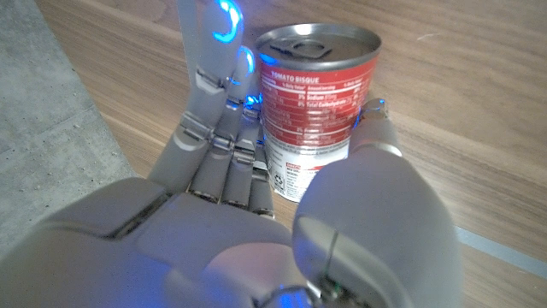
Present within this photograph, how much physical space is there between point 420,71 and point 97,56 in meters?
0.35

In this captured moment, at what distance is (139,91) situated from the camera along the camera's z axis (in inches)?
9.95

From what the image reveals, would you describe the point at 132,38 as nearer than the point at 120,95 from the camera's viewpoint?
Yes

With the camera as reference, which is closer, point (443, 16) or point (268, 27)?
point (443, 16)

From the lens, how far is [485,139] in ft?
0.43

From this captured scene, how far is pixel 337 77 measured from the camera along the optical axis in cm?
9.1

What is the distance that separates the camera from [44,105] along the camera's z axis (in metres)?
0.27

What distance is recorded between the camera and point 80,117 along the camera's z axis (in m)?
0.32

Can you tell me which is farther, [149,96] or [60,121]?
[60,121]

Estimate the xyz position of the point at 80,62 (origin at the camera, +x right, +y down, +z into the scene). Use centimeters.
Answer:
(-26.6, -12.4, 26.6)

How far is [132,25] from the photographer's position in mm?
191

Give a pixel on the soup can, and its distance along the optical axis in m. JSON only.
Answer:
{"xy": [318, 103], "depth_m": 0.099}

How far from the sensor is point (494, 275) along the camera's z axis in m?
0.20

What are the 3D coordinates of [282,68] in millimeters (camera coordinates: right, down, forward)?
(6, -41, 94)

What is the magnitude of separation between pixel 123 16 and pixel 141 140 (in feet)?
0.66

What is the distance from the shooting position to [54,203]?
32.6 cm

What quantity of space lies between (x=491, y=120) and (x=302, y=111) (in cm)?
12.8

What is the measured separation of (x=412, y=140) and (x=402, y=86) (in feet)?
0.15
